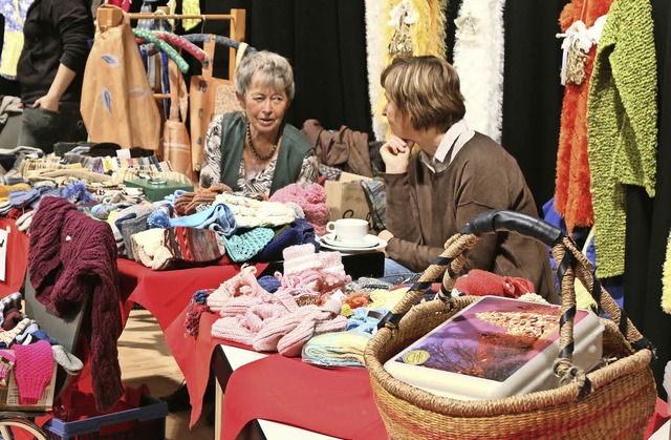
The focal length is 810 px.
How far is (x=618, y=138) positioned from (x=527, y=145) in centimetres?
82

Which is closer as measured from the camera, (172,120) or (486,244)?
(486,244)

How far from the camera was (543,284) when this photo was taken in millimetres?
2514

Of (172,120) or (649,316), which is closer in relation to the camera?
(649,316)

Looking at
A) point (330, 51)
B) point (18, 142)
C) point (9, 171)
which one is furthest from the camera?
point (330, 51)

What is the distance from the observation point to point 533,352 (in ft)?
3.27

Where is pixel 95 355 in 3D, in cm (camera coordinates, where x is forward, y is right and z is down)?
(200, -59, 33)

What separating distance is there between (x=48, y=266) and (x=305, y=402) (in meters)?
1.12

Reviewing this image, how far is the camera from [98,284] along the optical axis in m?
2.05

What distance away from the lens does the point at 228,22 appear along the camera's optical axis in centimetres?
574

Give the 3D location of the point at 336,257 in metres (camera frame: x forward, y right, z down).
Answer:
(2.05, 0.00, 0.09)

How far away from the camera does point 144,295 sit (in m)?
2.22

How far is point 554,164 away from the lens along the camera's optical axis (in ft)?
12.5

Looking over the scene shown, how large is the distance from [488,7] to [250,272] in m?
2.32

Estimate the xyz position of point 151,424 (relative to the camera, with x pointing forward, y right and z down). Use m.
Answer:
(2.32, -0.53, 0.58)

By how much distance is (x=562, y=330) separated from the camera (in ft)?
3.13

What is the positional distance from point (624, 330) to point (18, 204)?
7.38ft

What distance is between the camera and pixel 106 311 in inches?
80.2

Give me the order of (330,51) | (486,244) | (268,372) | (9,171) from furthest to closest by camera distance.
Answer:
(330,51) > (9,171) > (486,244) > (268,372)

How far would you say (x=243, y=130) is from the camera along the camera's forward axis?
3584 mm

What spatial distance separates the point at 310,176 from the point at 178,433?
1.23 m

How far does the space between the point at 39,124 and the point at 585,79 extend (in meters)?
3.01

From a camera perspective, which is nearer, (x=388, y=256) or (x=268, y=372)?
(x=268, y=372)
